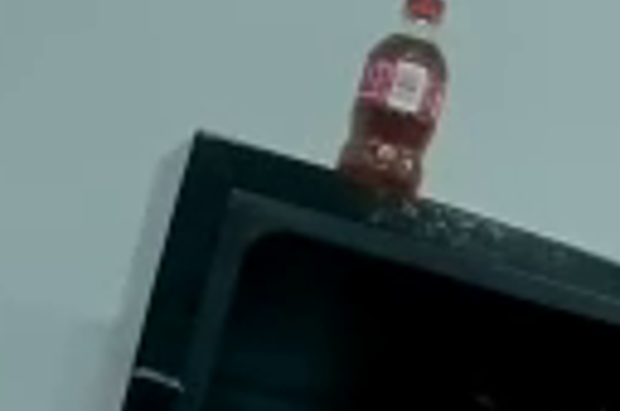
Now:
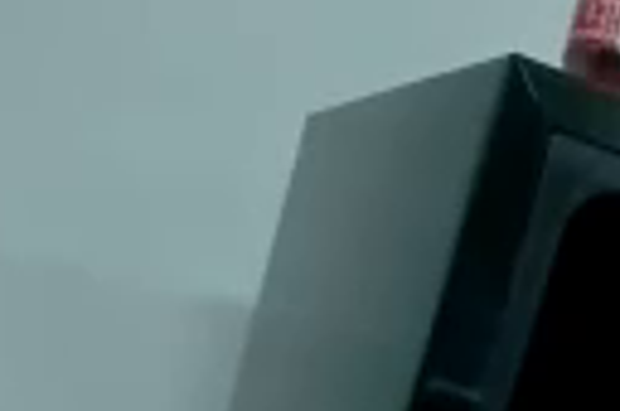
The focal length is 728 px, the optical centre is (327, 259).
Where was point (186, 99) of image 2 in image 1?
[72, 142]
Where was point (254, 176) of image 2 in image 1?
[133, 211]
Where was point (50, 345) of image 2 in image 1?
out of view
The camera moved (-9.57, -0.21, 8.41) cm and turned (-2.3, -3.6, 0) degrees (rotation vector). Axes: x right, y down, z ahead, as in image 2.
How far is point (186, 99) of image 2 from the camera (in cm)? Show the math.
In image 1: (72, 142)
Lens distortion: too large to triangulate
Depth ~ 72.9 cm
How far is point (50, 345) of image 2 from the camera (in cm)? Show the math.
In image 1: out of view, so can't triangulate
Depth ~ 73.4 cm
